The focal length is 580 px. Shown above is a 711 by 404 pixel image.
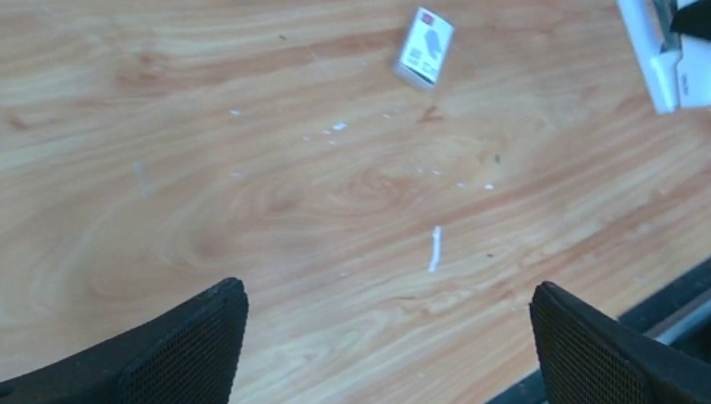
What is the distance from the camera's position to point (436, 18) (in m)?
0.429

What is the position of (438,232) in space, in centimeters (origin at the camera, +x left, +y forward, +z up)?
(-5.9, 40.3, -2.2)

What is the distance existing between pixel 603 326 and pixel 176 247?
0.878 ft

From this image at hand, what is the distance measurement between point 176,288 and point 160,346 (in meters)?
0.235

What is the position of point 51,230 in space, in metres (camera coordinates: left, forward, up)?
(0.157, 0.304, -0.015)

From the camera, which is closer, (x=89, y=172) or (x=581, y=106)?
(x=89, y=172)

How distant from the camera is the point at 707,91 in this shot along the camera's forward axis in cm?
33.5

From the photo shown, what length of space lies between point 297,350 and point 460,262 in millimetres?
134

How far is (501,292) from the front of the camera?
414mm

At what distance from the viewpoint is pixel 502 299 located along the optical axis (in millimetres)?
413

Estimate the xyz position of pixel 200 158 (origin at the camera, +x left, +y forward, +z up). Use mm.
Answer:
(91, 346, 26)

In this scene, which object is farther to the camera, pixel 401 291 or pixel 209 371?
pixel 401 291

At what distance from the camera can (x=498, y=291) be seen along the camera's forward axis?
0.413m

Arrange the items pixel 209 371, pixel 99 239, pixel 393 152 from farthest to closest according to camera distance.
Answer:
pixel 393 152 → pixel 99 239 → pixel 209 371

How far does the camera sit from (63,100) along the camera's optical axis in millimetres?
322

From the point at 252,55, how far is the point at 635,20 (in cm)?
23.5

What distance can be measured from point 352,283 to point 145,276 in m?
0.123

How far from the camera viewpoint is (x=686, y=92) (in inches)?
13.40

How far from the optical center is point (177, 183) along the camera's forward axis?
0.336m

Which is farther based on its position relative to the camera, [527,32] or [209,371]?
[527,32]

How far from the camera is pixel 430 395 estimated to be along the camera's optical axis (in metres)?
0.371

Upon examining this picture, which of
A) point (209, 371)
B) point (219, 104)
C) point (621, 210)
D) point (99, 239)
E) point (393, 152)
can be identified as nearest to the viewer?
point (209, 371)

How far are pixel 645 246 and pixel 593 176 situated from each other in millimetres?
79
